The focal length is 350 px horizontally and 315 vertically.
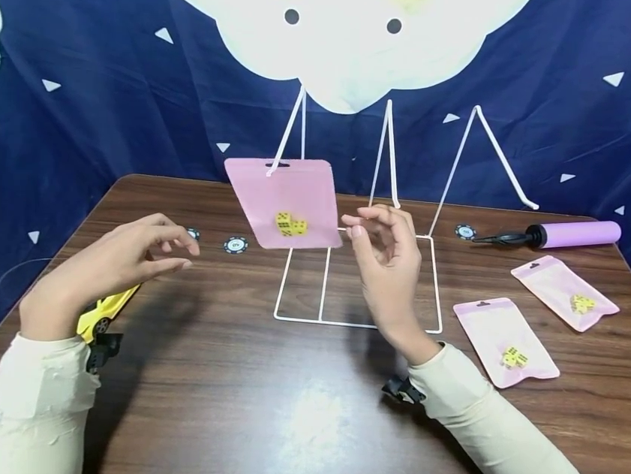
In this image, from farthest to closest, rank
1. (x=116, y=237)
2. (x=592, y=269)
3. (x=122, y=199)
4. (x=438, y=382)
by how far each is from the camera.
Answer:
(x=122, y=199) > (x=592, y=269) > (x=116, y=237) > (x=438, y=382)

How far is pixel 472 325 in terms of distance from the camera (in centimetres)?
52.7

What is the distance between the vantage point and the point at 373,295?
0.352 m

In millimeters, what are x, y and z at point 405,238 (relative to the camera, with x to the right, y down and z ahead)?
(92, 2, 351)

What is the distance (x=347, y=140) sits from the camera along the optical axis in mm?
620

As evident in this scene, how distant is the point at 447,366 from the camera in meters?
0.335

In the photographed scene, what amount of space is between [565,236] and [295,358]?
53.5cm

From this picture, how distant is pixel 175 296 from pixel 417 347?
0.393 metres

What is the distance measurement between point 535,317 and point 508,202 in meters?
0.271

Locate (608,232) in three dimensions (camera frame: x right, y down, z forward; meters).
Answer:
(0.551, -0.011, 0.612)

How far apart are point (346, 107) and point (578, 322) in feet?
1.727

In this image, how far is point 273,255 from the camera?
62.2 cm

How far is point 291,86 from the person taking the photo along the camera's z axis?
0.543m

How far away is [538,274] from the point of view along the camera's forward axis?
589 mm

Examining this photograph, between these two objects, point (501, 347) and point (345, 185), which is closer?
point (501, 347)

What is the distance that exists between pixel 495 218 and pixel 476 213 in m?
0.041

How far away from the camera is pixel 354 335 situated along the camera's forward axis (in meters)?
0.523

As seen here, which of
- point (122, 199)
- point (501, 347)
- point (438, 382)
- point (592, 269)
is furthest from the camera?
point (122, 199)

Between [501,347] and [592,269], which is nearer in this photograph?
[501,347]

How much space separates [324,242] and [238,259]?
0.803 feet

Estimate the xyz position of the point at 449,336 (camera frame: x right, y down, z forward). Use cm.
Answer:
(20.2, 16.7, 51.3)

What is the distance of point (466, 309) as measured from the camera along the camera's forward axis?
54.8 cm

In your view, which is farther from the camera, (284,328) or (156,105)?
(156,105)
